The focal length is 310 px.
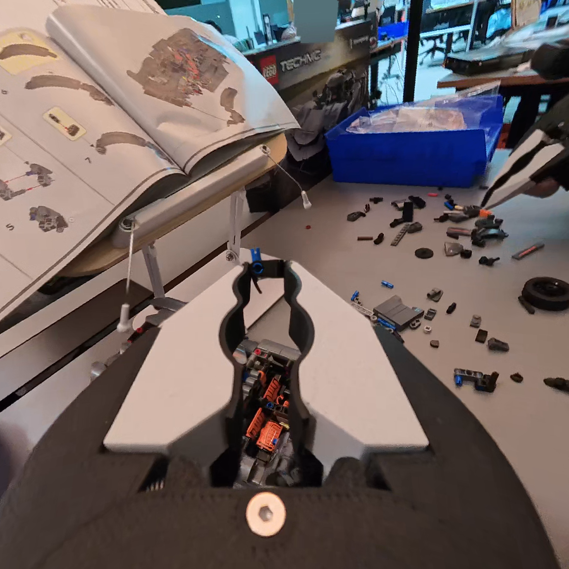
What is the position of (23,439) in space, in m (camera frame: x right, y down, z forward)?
(-0.284, 0.168, 0.317)

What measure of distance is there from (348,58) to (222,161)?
49.6 cm

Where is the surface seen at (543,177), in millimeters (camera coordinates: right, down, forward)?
(314, -129, 404)

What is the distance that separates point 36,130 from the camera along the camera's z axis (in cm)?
25.5

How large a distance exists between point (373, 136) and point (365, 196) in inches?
4.23

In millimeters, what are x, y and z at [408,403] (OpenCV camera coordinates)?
(28, 27, 72)

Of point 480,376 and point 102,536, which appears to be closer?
point 102,536

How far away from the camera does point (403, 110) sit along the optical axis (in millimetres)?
604

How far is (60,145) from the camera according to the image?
0.843 ft

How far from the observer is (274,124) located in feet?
1.371

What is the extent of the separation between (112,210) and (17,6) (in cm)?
25.5

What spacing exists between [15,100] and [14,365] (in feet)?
1.131

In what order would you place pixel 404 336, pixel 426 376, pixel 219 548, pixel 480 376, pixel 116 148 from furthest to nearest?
pixel 404 336 → pixel 480 376 → pixel 116 148 → pixel 426 376 → pixel 219 548

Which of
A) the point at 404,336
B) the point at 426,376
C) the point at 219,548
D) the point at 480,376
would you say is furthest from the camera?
the point at 404,336

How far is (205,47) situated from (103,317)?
1.312 ft

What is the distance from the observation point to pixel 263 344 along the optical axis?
0.304 meters

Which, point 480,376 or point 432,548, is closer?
point 432,548

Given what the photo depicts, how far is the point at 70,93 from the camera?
10.80 inches

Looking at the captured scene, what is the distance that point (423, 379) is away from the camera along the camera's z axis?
78 mm

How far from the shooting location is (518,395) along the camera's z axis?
11.06 inches

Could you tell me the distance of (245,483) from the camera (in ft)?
0.754

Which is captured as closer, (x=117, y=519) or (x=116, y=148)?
(x=117, y=519)
